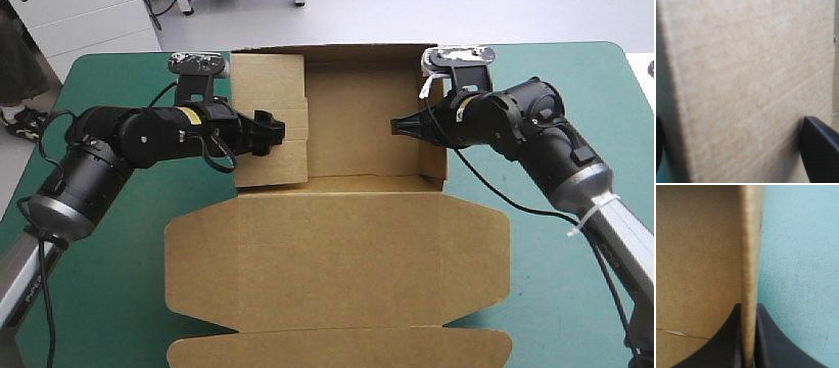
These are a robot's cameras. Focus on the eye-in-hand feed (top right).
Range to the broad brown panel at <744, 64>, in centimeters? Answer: 9.3 cm
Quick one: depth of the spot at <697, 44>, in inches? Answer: 3.0 in
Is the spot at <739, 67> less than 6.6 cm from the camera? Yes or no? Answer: no
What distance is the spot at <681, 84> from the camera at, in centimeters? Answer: 7.6 cm
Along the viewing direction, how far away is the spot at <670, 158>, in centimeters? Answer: 11.1 cm
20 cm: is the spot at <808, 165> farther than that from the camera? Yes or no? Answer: no
